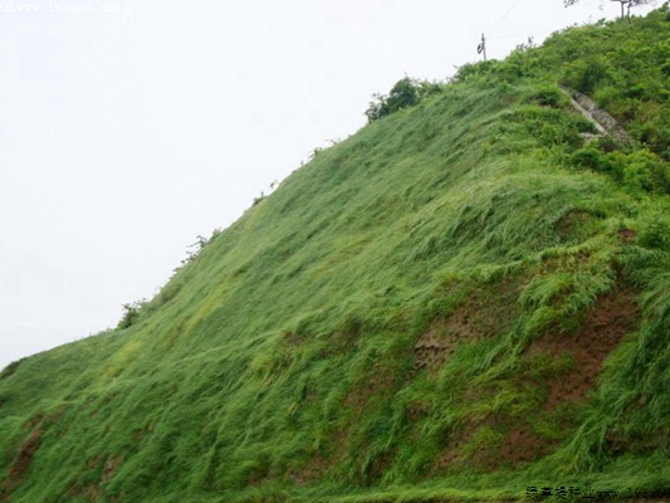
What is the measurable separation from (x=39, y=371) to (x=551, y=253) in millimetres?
23604

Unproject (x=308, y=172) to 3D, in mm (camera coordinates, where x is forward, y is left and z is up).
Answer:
(31019, 992, 2949)

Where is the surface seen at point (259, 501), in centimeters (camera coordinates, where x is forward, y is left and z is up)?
(1258, 115, -380)

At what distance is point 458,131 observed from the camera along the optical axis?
76.1 feet

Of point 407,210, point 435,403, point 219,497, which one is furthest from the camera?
point 407,210

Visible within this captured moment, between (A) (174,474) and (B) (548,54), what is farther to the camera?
(B) (548,54)

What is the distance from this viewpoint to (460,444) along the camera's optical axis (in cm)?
1028

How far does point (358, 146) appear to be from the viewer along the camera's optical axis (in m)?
29.7

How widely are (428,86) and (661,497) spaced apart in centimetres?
2660

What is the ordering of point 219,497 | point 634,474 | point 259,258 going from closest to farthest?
point 634,474 < point 219,497 < point 259,258

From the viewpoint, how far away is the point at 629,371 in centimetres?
934

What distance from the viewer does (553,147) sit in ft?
59.2

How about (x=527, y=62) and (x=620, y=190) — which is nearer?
(x=620, y=190)

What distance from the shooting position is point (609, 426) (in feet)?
28.9

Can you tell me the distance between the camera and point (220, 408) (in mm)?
16325

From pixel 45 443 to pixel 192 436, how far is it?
7686 millimetres

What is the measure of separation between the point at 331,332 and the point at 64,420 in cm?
1109

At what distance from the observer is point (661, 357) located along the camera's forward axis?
29.5 feet

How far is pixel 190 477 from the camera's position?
14929mm

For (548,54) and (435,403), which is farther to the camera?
(548,54)

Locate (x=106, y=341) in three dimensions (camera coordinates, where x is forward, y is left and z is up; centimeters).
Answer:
(3101, 862, -339)

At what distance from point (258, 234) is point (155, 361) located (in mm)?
6952

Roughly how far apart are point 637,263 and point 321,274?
9924 millimetres
